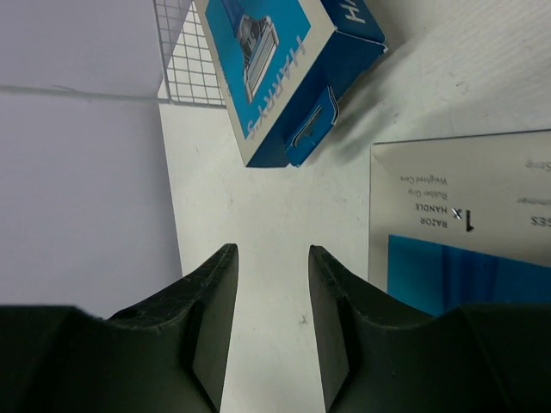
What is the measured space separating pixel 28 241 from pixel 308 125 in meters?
0.577

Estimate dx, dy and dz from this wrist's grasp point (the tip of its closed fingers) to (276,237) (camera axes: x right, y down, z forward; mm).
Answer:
(6, 11, 157)

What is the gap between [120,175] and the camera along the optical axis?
65.5 centimetres

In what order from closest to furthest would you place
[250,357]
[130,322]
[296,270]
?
1. [130,322]
2. [296,270]
3. [250,357]

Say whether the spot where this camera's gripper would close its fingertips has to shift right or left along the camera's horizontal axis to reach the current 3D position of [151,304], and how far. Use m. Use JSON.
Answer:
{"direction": "left", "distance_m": 0.027}

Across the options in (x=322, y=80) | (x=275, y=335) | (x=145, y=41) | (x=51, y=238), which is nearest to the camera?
(x=322, y=80)

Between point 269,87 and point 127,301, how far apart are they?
552 millimetres

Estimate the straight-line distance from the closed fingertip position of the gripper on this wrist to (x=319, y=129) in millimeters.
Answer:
73

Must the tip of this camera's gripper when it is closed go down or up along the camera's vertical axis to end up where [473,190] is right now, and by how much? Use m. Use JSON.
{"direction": "up", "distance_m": 0.024}

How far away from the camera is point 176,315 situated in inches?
2.81

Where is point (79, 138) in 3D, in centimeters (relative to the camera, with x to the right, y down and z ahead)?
(-36.5, -12.7, 63.3)

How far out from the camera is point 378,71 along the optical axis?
188 millimetres

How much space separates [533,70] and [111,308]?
657 millimetres

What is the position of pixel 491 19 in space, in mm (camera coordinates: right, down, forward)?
(88, -75, 135)

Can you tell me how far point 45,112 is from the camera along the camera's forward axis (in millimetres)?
613

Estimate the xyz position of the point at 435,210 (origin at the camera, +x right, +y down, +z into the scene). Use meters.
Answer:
(0.061, 0.002, 0.128)

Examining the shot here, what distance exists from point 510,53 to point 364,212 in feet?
0.347

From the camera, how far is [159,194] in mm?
684

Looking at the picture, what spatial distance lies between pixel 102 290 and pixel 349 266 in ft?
1.741

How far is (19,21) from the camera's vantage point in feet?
1.470

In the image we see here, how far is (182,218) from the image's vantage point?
0.590 m

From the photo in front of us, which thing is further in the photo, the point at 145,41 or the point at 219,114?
the point at 145,41

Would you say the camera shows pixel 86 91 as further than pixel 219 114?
Yes

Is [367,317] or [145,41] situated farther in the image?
[145,41]

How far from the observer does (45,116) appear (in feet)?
2.007

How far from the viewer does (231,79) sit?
0.242 m

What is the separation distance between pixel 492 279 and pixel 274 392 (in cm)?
28.5
